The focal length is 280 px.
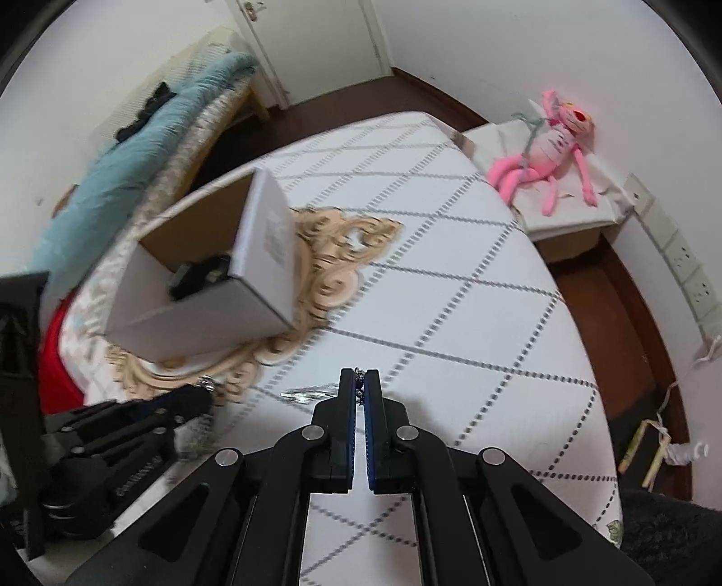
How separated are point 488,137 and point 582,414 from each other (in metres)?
0.742

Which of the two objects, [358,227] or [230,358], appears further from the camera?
[358,227]

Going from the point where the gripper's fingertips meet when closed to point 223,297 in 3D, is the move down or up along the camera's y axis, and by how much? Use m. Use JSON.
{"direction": "up", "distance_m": 0.041}

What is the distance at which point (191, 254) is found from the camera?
25.7 centimetres

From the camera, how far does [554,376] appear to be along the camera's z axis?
130mm

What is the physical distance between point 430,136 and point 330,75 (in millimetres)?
2019

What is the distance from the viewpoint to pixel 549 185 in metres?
0.503

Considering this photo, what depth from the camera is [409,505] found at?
12.1 cm

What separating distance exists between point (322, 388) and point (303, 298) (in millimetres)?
71

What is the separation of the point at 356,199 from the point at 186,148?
79.2 centimetres

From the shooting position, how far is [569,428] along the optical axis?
0.113 m

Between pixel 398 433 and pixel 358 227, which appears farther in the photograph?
pixel 358 227

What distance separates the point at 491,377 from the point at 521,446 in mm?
45

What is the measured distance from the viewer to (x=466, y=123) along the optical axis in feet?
3.317

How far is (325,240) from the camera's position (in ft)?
0.749

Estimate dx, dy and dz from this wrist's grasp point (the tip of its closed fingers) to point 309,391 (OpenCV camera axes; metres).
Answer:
(-0.032, 0.016, 0.036)

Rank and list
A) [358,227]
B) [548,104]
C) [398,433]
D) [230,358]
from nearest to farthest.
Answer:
[398,433]
[230,358]
[358,227]
[548,104]

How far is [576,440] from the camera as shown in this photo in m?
0.107

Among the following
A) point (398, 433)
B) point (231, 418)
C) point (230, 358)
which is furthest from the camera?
point (230, 358)

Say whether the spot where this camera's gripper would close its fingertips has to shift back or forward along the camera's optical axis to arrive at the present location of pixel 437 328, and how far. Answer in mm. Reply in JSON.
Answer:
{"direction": "forward", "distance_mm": 37}

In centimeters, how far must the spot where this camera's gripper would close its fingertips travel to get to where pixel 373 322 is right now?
5.8

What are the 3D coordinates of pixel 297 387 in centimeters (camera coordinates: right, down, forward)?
(-4.0, 5.3, 17.3)

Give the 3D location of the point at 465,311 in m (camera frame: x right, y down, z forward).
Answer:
(0.068, 0.003, 0.166)

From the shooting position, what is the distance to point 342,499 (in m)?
0.131

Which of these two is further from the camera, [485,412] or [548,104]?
[548,104]

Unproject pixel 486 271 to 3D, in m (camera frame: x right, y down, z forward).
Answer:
(0.087, -0.024, 0.175)

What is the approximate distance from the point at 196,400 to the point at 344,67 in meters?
2.284
